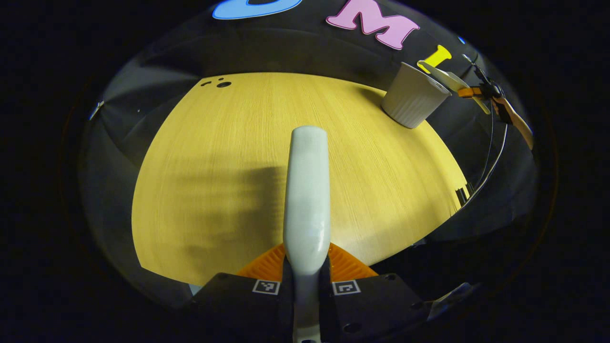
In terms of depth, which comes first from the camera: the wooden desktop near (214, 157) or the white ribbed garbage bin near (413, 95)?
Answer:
the wooden desktop
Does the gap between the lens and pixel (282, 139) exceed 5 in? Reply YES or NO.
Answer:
YES
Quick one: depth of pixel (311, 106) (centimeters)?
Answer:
39.1 cm
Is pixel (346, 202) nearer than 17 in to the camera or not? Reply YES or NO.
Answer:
YES
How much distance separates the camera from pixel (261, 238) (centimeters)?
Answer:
20.2 cm
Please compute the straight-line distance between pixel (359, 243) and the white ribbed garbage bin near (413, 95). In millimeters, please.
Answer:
478 mm
